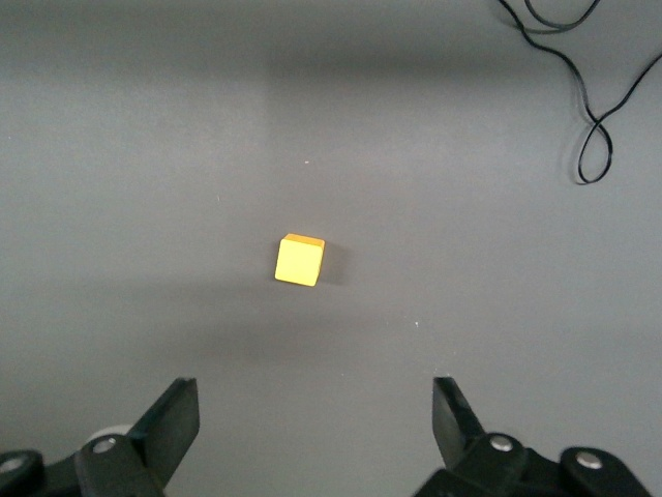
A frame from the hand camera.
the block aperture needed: 51 mm
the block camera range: 479 mm
